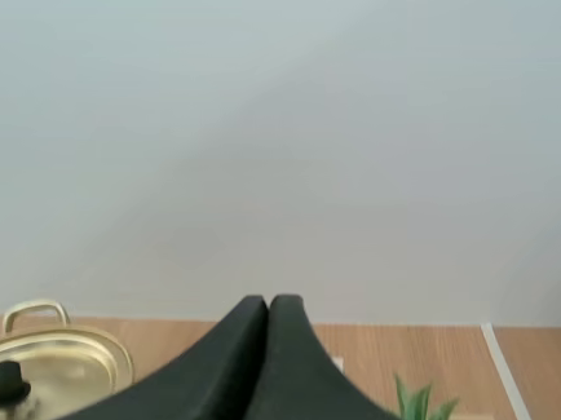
Please tell me the depth of the spot at (7,49) as seen from the camera. Report lengths in inches. Tell me briefly. Roughly 19.1 inches from the viewpoint.
What distance separates the spot at (499,260) from the camera in inches? Tell me briefly. About 21.0 inches.
Check whether the spot at (556,115) lies at a greater depth than the spot at (204,277). no
